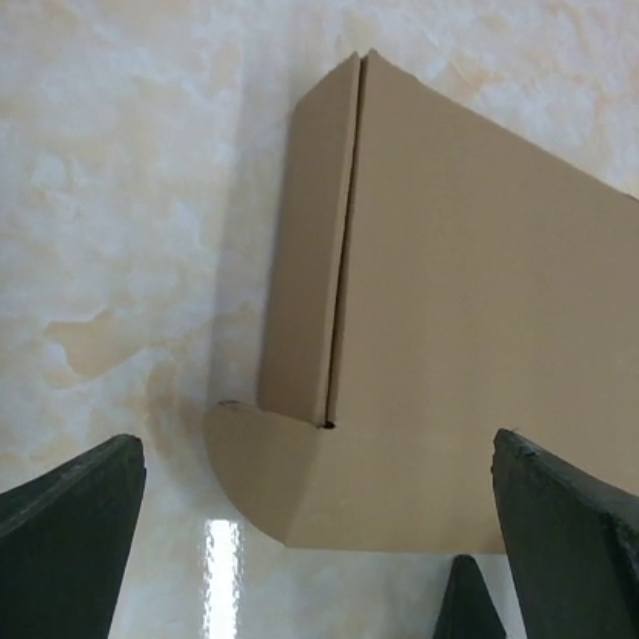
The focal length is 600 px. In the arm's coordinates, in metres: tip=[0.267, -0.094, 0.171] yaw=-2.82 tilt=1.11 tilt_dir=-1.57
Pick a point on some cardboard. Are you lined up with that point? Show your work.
Cardboard: pixel (462, 293)
Where the gripper would land, going straight down: (139, 453)
Error right in the image ≈ 0.142 m
Error up in the image ≈ 0.082 m
Image right, in the arm's axes = (cos(yaw), sin(yaw)) = (cos(-2.82), sin(-2.82)) = (-0.949, -0.316)
Image up, in the arm's axes = (-sin(yaw), cos(yaw)) = (0.316, -0.949)
Move = error right × image right + error up × image up = 0.142 × (-0.949, -0.316) + 0.082 × (0.316, -0.949) = (-0.109, -0.123) m
Goal = tip + move = (0.267, -0.094) + (-0.109, -0.123) = (0.158, -0.217) m
Length of the move = √((-0.109)² + (-0.123)²) = 0.164 m
Lined up (within 0.02 m)? 0.164 ≥ 0.02, so no
